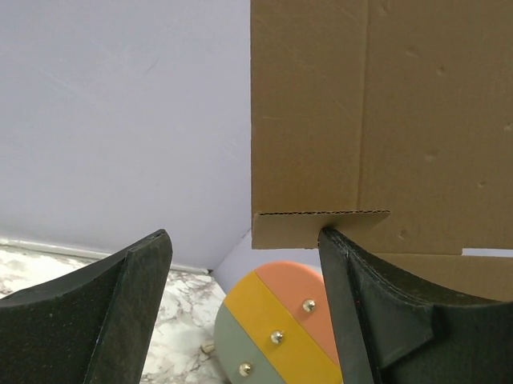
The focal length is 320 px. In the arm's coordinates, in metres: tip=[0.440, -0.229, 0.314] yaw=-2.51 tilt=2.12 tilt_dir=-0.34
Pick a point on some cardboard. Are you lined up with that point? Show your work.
Cardboard: at (381, 99)
Going straight down, the gripper lands at: (244, 235)
Gap right in the image: about 0.005 m
Gap up in the image: about 0.004 m
Image right, in the arm's axes = (cos(yaw), sin(yaw)) = (cos(-2.51), sin(-2.51)) = (-0.807, -0.590)
Image up, in the arm's axes = (-sin(yaw), cos(yaw)) = (0.590, -0.807)
Move = gap right * image right + gap up * image up = 0.005 * (-0.807, -0.590) + 0.004 * (0.590, -0.807) = (-0.002, -0.006) m
Goal = tip + move = (0.440, -0.229) + (-0.002, -0.006) = (0.438, -0.235) m
Length of the move = sqrt((-0.002)^2 + (-0.006)^2) = 0.006 m
Lined up (within 0.02 m)? 0.006 < 0.02, so yes
